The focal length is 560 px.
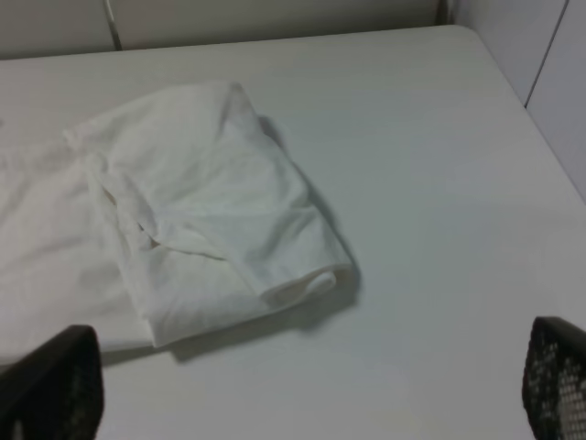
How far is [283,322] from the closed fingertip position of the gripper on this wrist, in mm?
303

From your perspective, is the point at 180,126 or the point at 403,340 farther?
the point at 180,126

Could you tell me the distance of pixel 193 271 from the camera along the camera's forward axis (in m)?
0.441

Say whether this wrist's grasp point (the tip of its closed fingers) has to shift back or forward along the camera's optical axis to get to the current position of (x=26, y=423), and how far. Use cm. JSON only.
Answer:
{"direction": "back", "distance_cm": 2.2}

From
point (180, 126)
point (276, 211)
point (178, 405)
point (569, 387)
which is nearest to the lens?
point (569, 387)

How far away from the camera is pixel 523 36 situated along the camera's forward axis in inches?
23.36

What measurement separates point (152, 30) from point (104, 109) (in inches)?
5.64

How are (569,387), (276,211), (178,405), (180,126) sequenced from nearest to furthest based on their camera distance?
1. (569,387)
2. (178,405)
3. (276,211)
4. (180,126)

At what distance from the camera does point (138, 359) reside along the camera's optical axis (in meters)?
0.400

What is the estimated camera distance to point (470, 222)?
487 millimetres

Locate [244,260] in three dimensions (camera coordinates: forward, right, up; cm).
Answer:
(41.9, -3.8, -3.0)

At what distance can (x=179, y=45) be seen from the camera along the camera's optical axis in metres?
0.700

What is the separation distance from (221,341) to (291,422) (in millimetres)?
79

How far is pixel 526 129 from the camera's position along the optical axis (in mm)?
574

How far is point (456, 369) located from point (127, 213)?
0.982 feet

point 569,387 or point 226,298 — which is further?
point 226,298

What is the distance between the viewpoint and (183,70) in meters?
0.646

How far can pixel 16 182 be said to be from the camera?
0.518 m

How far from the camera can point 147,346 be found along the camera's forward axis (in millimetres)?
406

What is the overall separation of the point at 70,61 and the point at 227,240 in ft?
1.181

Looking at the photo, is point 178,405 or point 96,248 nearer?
point 178,405

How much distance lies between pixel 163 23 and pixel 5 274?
14.51 inches

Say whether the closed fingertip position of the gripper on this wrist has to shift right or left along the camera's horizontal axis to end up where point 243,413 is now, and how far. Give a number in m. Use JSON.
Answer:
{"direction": "left", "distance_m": 0.037}

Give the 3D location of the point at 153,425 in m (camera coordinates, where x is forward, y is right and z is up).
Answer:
(0.369, -0.093, -0.134)

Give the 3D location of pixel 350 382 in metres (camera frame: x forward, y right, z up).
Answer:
(0.387, 0.038, -0.112)

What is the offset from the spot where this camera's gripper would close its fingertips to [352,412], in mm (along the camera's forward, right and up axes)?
(253, 36, -97)

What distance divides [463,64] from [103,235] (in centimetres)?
44.4
